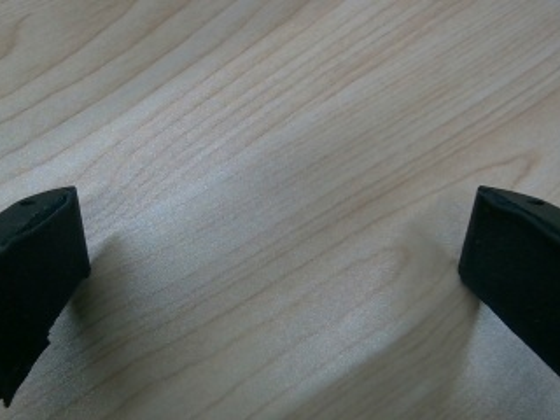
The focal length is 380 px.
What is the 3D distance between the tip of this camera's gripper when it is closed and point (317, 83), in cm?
4.3

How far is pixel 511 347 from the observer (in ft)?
0.308

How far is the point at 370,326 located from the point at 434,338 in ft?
0.050

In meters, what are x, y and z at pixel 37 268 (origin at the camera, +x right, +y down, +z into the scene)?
(-0.044, 0.011, 0.065)

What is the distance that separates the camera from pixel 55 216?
7.0 centimetres

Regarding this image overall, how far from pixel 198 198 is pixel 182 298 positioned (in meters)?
0.026

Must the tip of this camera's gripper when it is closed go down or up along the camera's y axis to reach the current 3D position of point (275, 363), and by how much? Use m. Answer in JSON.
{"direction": "down", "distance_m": 0.033}

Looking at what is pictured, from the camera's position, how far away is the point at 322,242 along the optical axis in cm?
9.9

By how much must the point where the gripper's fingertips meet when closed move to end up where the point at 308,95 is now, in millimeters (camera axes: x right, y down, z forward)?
(9, -37, 4)

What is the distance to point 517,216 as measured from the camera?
7.2 cm

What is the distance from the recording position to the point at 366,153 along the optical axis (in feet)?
0.362

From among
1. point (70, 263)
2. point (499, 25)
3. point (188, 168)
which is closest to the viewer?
point (70, 263)

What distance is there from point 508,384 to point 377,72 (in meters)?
0.091

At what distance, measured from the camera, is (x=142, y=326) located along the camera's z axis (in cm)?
8.7

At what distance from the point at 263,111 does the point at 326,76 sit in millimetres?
24

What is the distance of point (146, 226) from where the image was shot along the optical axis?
3.78 inches

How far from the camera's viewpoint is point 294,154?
108 mm

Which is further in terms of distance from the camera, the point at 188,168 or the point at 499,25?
the point at 499,25

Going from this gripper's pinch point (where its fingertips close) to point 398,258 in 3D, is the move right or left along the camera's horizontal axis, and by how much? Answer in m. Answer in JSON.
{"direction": "right", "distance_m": 0.030}

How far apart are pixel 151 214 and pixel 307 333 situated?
1.94 inches

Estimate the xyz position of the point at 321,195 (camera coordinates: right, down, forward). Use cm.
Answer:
(1.1, -0.4, 10.4)

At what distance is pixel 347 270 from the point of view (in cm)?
9.7

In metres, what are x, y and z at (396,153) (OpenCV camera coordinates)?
(0.033, -0.016, 0.111)

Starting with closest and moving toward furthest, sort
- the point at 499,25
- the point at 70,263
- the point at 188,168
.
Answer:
the point at 70,263
the point at 188,168
the point at 499,25

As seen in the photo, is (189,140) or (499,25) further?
(499,25)

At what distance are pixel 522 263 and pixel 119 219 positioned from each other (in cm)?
8.9
